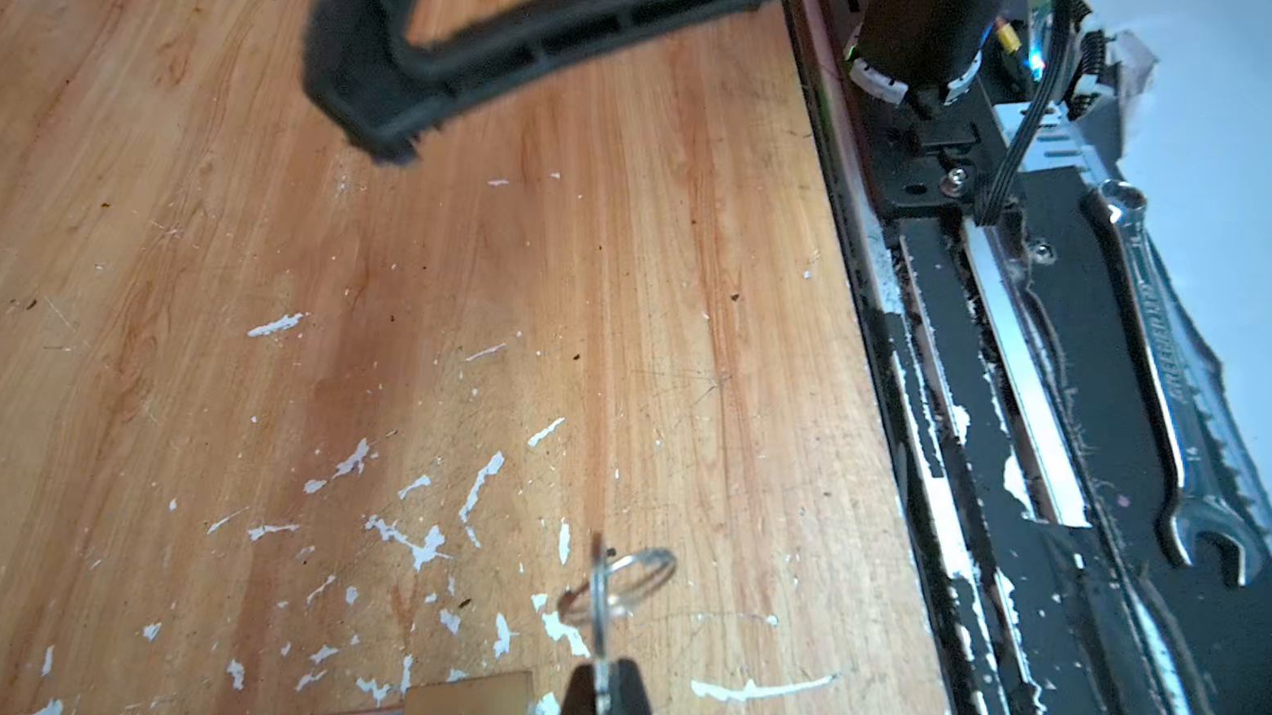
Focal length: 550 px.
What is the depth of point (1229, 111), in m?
0.291
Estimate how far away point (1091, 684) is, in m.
0.194
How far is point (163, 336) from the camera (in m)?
0.291
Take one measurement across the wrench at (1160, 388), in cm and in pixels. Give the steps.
True size ≈ 15.7 cm
Opposite edges: (1093, 192), (1212, 540)
Size in the image = √((1212 - 1093)² + (540 - 192)²) = 368 px
